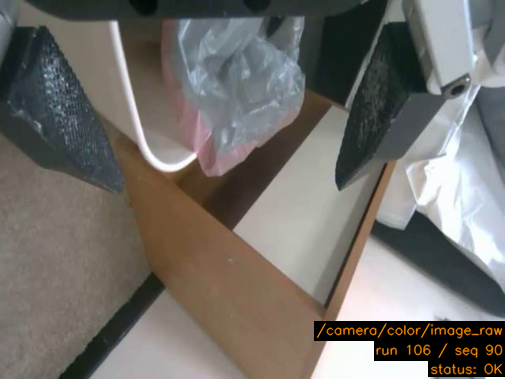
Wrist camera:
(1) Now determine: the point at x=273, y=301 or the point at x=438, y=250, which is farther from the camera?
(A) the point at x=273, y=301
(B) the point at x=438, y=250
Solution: B
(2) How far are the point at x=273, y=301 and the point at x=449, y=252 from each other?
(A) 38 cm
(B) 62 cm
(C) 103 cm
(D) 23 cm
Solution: B
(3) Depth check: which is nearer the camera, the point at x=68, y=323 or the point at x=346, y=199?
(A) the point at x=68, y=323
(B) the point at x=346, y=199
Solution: B
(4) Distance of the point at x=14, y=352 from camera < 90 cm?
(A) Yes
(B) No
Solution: A
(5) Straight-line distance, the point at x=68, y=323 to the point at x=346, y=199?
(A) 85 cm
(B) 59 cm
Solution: B
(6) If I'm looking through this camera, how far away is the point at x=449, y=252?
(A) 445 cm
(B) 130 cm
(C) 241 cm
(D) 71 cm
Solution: D
